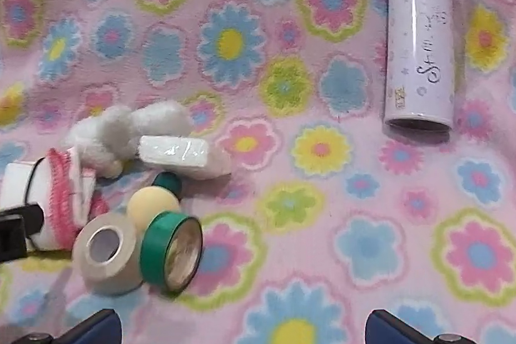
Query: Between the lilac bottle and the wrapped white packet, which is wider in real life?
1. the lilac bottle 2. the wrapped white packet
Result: 1
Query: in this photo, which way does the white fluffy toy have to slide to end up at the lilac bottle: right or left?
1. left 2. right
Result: 2
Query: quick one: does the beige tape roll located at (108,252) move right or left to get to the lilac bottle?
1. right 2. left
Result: 1
